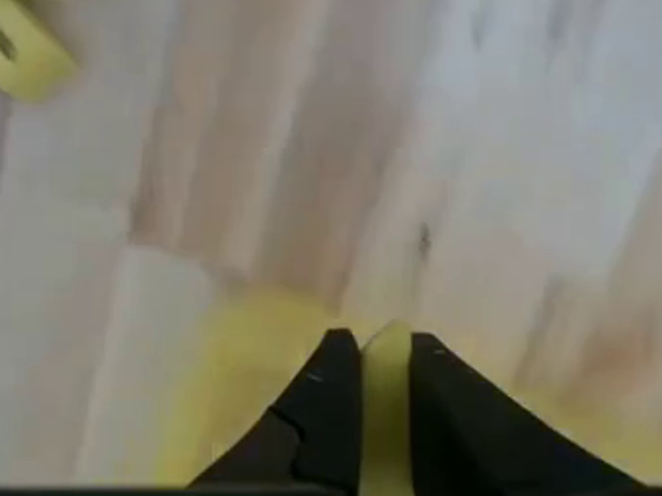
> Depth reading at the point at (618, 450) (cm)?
26.3 cm
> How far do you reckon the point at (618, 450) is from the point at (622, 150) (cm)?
12.5 cm
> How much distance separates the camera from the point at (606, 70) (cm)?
21.6 cm
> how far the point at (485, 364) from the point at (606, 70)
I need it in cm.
11.5 cm
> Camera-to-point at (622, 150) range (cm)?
22.5 cm
